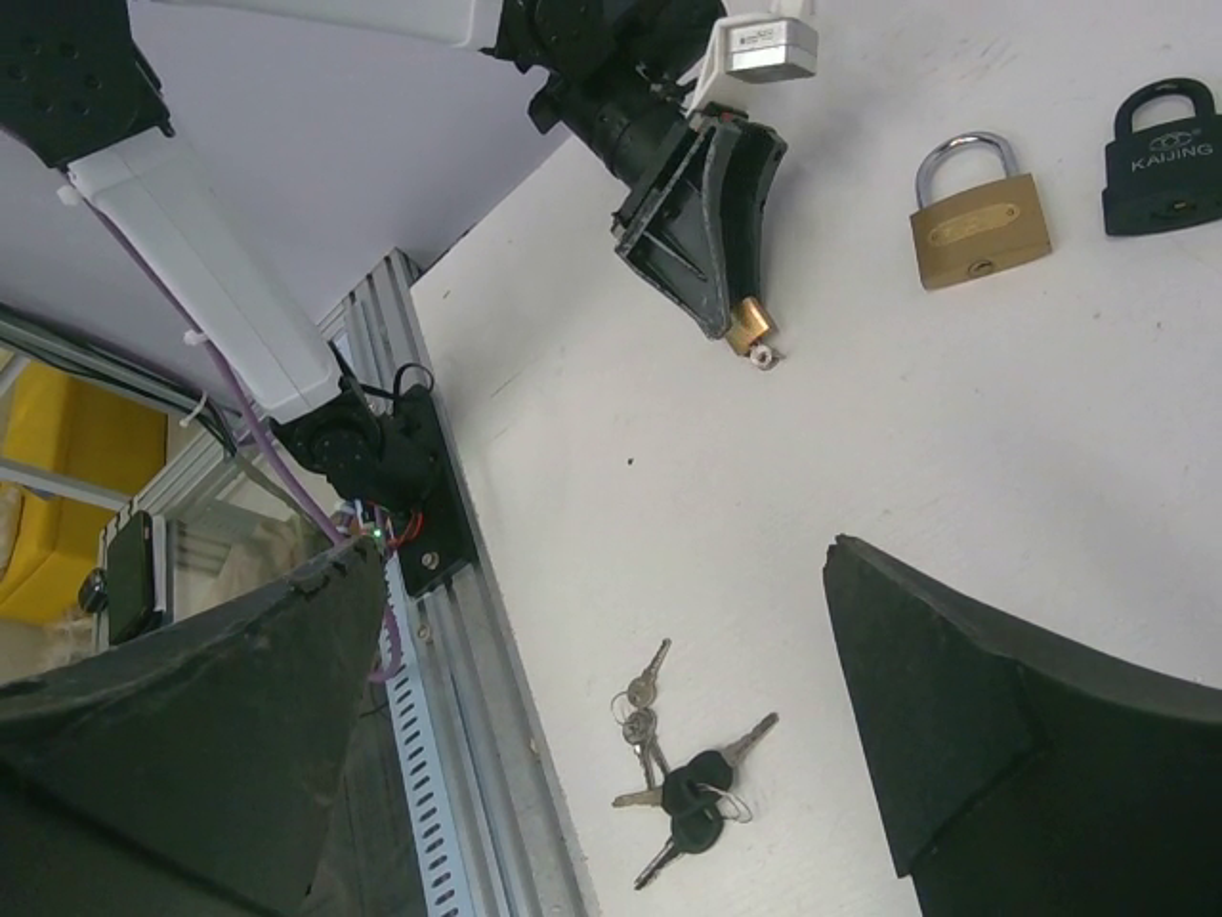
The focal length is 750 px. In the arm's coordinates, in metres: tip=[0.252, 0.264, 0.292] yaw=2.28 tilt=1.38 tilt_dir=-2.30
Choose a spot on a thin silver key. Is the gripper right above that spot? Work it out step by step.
Thin silver key: at (669, 854)
Spot straight below the gripper: (926, 713)
Error right in the picture: about -0.143 m
Error up in the picture: about -0.064 m
Picture right, in the arm's axes = (cos(yaw), sin(yaw)) = (cos(2.28), sin(2.28)) = (-0.651, 0.759)
Picture up, in the arm's axes = (-sin(yaw), cos(yaw)) = (-0.759, -0.651)
Move = error right * picture right + error up * picture up = -0.143 * (-0.651, 0.759) + (-0.064) * (-0.759, -0.651) = (0.142, -0.067) m
Goal = tip + move = (0.252, 0.264) + (0.142, -0.067) = (0.394, 0.197) m
Distance to move = sqrt(0.142^2 + (-0.067)^2) = 0.157 m
Lined up (within 0.02 m)? 0.157 >= 0.02, so no
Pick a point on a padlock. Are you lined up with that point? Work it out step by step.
Padlock: at (986, 230)
Spot straight below the gripper: (926, 713)
Error right in the picture: about 0.081 m
Error up in the picture: about 0.248 m
Picture right, in the arm's axes = (cos(yaw), sin(yaw)) = (cos(2.28), sin(2.28)) = (-0.651, 0.759)
Picture up, in the arm's axes = (-sin(yaw), cos(yaw)) = (-0.759, -0.651)
Move = error right * picture right + error up * picture up = 0.081 * (-0.651, 0.759) + 0.248 * (-0.759, -0.651) = (-0.241, -0.100) m
Goal = tip + move = (0.252, 0.264) + (-0.241, -0.100) = (0.011, 0.164) m
Distance to move = sqrt((-0.241)^2 + (-0.100)^2) = 0.261 m
Lined up (within 0.02 m)? 0.261 >= 0.02, so no
